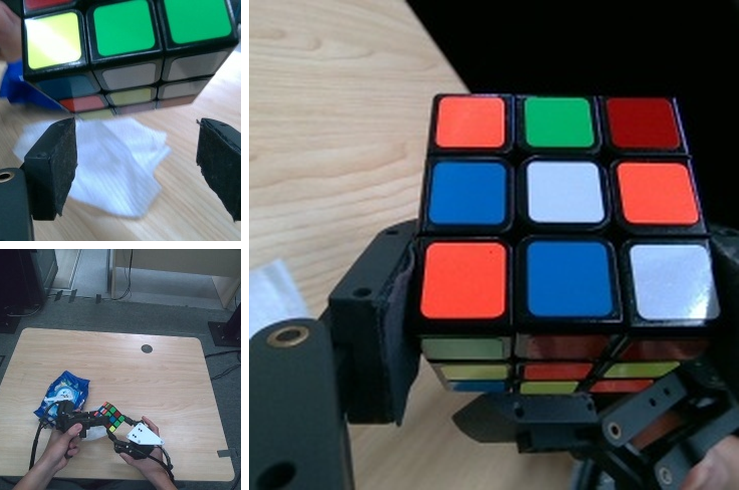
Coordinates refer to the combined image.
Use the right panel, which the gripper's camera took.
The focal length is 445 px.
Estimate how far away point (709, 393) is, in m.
0.169
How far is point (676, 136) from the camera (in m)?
0.100
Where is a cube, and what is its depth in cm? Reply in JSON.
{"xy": [566, 219], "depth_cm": 9.0}
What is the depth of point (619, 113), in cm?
10.3
